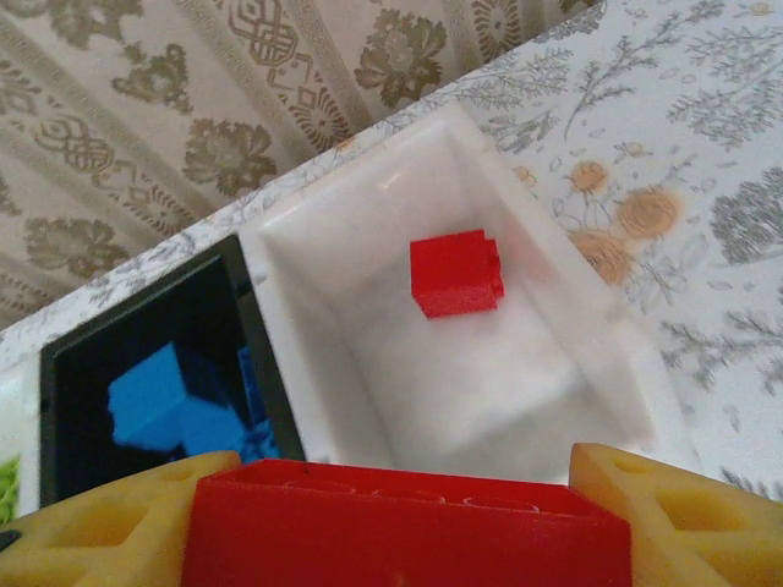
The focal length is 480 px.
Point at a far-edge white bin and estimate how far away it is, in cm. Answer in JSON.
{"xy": [487, 394], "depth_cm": 23.5}
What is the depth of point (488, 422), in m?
0.229
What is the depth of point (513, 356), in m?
0.238
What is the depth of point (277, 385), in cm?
18.8
